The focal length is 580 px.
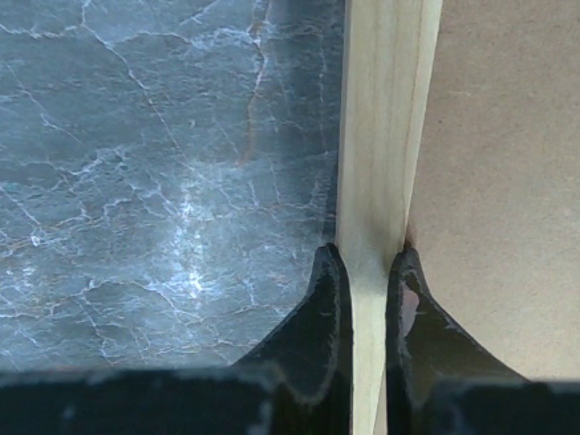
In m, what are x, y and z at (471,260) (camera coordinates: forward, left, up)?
(0.160, -0.052, -0.013)

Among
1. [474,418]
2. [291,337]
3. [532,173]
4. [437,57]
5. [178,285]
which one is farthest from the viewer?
[178,285]

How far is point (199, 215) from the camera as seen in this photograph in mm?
150

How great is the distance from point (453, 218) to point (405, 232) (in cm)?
1.4

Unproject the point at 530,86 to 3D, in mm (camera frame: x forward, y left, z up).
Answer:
(117, -52, 28)

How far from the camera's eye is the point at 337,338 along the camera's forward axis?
9.0 centimetres

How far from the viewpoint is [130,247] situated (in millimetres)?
159

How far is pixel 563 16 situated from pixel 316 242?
3.26 inches

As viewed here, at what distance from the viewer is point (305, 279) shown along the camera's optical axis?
16.7 centimetres

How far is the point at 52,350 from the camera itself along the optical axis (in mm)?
194

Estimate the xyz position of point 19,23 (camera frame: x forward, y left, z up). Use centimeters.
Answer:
(11.4, 5.0, 3.7)

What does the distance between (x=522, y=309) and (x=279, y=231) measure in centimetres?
8.5

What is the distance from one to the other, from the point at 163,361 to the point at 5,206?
7.5cm

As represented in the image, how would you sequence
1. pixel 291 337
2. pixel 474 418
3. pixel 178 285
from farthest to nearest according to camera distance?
pixel 178 285
pixel 291 337
pixel 474 418

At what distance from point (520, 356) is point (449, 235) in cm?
7.3

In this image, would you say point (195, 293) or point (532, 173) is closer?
point (532, 173)

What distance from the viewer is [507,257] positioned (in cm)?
15.9

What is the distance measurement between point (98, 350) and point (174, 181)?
0.263 feet

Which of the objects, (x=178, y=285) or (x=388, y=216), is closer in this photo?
(x=388, y=216)

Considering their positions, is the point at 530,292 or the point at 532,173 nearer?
the point at 532,173

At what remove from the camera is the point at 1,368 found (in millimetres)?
202

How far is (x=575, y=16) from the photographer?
0.345ft

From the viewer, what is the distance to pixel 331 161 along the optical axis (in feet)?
0.445
